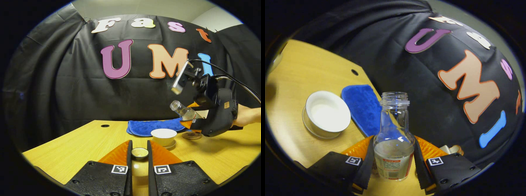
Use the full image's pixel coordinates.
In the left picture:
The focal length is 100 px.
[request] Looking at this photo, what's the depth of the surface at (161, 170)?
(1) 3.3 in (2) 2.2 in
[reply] 2
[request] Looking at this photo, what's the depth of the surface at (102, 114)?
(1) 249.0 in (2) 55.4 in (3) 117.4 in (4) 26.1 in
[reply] 4
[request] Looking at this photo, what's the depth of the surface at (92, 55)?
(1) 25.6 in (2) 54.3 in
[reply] 1
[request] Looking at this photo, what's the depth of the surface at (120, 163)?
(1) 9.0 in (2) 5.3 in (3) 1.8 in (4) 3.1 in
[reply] 4
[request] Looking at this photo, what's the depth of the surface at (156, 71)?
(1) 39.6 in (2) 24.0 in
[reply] 2
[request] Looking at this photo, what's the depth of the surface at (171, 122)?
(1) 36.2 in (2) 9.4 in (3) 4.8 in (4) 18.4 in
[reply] 4
